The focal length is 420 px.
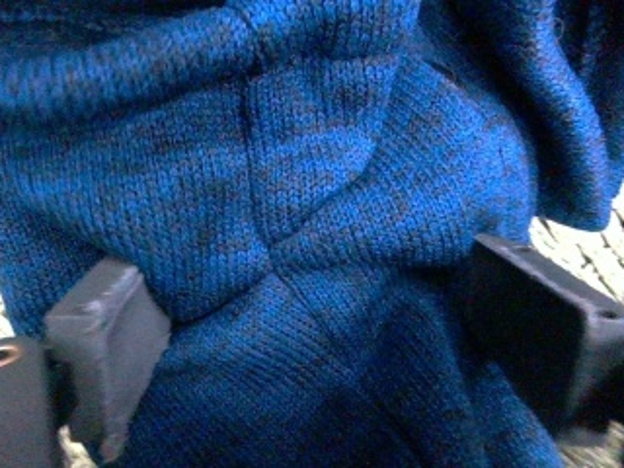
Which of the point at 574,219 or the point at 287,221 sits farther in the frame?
the point at 574,219

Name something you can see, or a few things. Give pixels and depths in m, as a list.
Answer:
- blue knit [287,195]: 0.079 m

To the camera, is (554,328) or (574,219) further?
(574,219)

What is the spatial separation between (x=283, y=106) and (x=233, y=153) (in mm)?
13

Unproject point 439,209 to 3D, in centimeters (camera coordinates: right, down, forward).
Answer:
(2.5, -0.5, 8.4)

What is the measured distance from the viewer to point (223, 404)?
0.080m

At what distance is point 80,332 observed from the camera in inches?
2.38

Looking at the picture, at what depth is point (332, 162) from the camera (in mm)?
81

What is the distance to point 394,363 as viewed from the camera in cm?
8.6

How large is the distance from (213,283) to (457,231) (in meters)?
0.049

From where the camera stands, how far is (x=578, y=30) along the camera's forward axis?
0.333 ft

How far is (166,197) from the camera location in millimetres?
74

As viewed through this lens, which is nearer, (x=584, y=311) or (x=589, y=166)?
(x=584, y=311)

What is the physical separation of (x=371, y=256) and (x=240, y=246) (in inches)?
0.99

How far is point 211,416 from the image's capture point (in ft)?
0.264

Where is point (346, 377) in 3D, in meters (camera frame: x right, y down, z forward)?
(0.007, 0.028, 0.085)

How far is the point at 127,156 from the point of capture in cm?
7.5

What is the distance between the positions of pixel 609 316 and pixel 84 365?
0.080 meters
